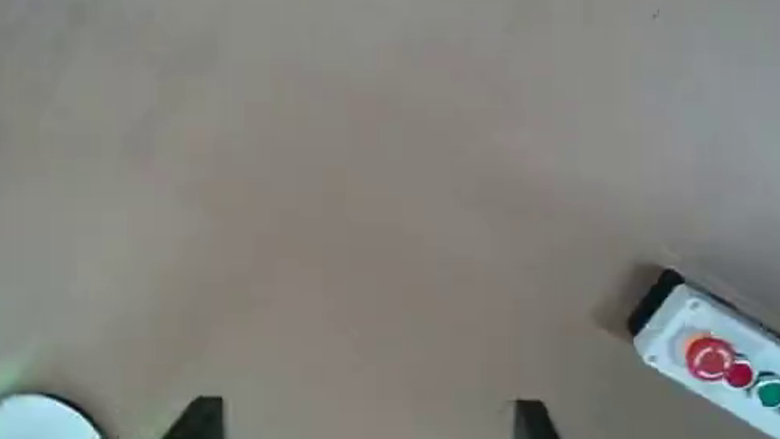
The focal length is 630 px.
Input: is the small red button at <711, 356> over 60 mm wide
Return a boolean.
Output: false
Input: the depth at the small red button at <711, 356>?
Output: It's 504 mm away.
